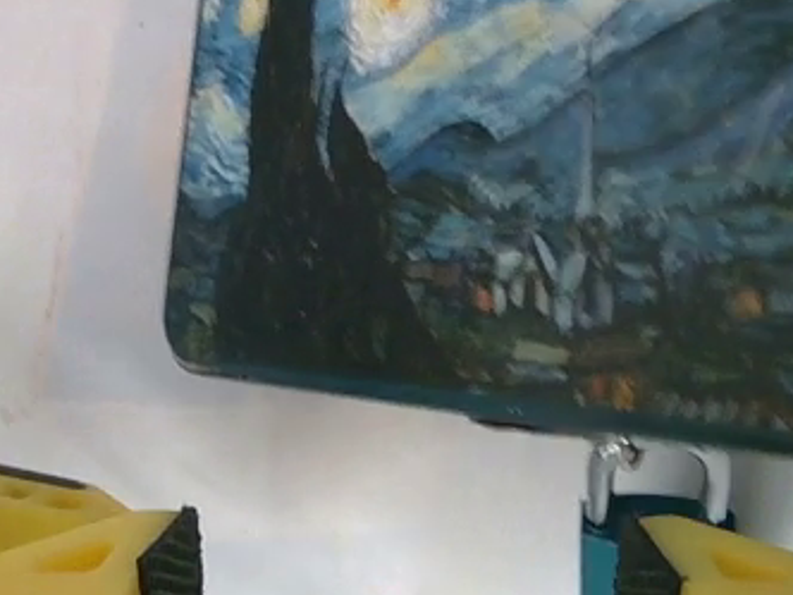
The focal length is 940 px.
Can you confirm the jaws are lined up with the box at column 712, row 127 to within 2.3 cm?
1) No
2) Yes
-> 1)
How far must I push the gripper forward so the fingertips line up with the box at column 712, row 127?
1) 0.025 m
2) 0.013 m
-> 1)
